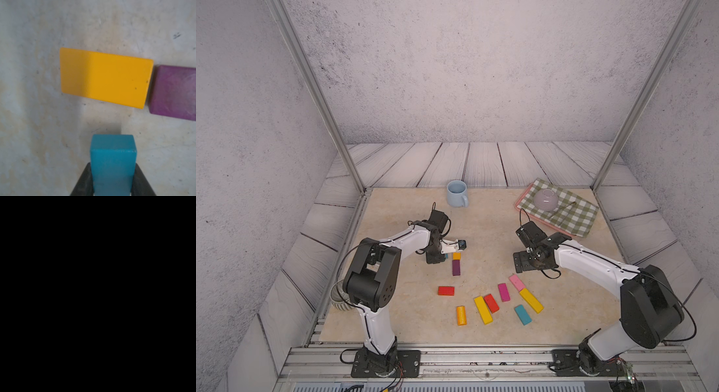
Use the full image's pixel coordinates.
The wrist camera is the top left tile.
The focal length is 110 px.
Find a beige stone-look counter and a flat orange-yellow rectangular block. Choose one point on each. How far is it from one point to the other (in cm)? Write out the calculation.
Beige stone-look counter: at (16, 118), depth: about 11.8 cm
Flat orange-yellow rectangular block: at (104, 78), depth: about 6.9 cm
Gap in the image plane: about 10.1 cm
Depth gap = 11.8 - 6.9 = 4.9 cm
Distance = sqrt(gap in the image plane^2 + depth gap^2) = sqrt(10.1^2 + 4.9^2) = 11.2 cm
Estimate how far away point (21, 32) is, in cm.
8.7
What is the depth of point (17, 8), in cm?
8.2
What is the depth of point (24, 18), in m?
0.083
